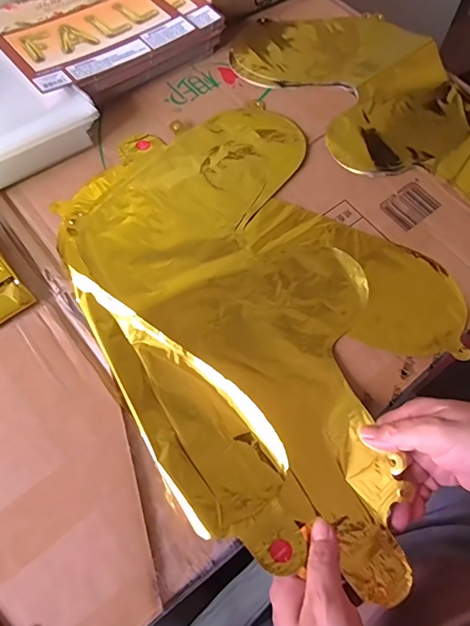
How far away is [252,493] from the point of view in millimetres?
320

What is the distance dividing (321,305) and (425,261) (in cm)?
11.7

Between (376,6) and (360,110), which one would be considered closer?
(360,110)

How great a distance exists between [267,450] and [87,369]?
0.16 m

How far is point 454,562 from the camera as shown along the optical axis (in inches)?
16.20

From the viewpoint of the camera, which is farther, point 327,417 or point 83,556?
point 327,417

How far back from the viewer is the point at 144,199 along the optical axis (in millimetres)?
437

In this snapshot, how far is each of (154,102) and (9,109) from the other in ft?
0.49

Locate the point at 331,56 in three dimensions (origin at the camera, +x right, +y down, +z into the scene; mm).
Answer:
(119, -317, 541)

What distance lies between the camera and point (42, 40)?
1.620 feet

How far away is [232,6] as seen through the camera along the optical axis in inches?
21.82

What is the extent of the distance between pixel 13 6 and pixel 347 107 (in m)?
0.41

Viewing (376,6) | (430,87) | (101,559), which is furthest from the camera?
(376,6)

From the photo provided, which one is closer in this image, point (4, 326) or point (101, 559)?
point (101, 559)

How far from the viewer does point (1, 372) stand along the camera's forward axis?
36.1 centimetres

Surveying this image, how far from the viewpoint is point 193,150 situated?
0.47 meters

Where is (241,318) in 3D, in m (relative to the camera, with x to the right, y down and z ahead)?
(0.006, 0.005, 0.381)

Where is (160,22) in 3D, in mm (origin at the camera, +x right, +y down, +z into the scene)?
(-86, -337, 516)

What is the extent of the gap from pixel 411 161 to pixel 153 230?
0.28 metres

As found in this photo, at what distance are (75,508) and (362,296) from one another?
28.7cm

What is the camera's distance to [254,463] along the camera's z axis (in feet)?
1.09

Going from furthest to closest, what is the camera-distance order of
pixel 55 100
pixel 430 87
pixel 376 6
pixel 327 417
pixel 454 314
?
pixel 376 6 → pixel 430 87 → pixel 55 100 → pixel 454 314 → pixel 327 417

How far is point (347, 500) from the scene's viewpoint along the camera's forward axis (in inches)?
12.62
